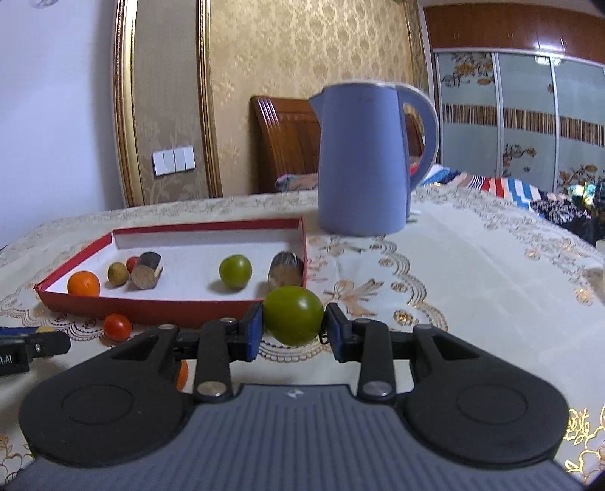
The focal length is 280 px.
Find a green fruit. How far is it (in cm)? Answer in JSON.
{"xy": [293, 311], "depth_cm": 12.7}
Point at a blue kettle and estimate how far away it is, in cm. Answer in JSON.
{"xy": [366, 183], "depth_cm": 39.5}
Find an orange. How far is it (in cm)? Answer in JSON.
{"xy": [82, 283], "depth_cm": 24.9}
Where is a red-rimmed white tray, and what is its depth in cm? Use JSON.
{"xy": [185, 273], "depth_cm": 32.7}
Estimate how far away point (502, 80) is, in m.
2.251
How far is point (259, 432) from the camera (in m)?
0.044
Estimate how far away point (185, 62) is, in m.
0.933
